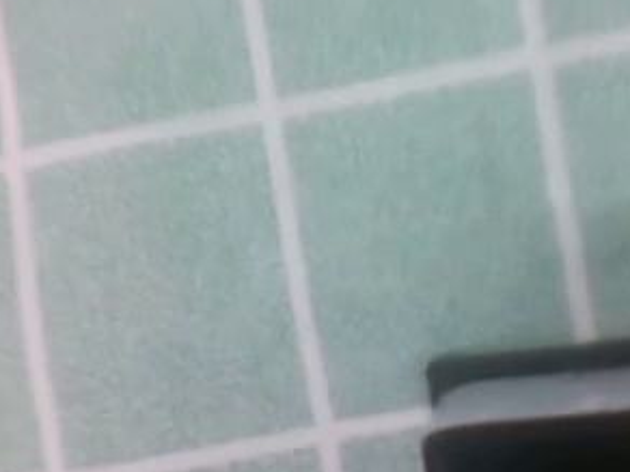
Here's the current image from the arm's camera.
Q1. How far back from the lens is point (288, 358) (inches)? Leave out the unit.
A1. 7.7

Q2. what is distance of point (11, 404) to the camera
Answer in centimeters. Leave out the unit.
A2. 20.2

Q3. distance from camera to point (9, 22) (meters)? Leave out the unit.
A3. 0.199

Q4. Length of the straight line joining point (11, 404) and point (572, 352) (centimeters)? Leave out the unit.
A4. 8.4

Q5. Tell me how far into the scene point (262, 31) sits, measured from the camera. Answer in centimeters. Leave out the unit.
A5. 19.2

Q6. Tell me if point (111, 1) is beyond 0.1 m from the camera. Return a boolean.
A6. True

